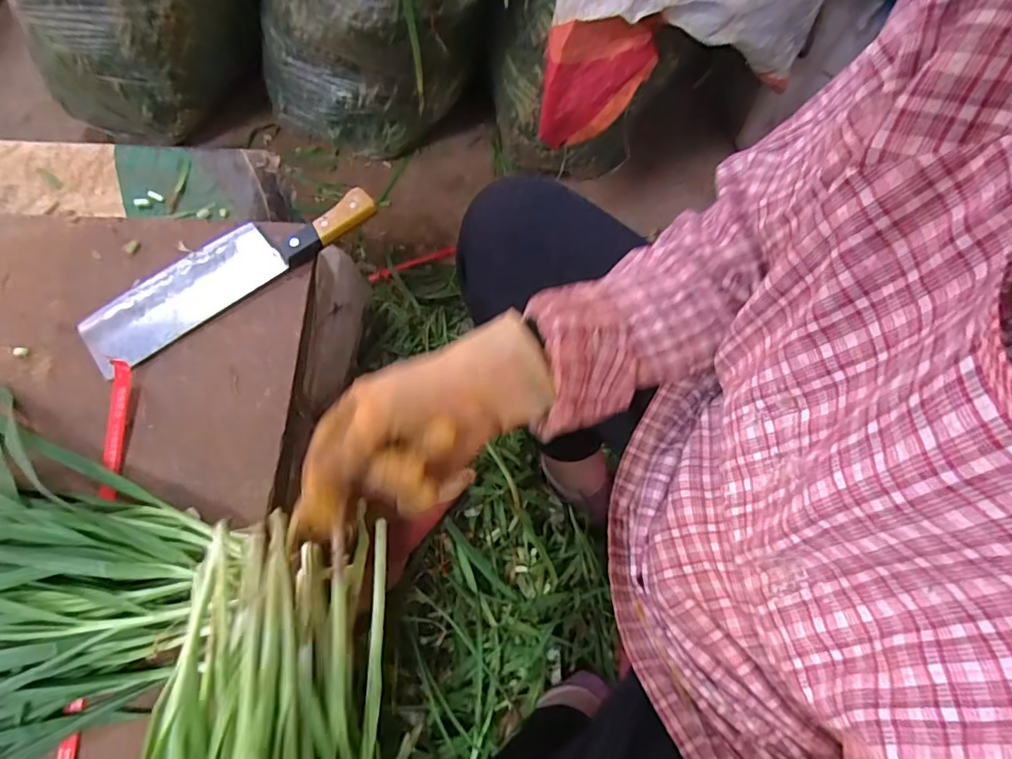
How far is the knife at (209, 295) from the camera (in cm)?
48.7
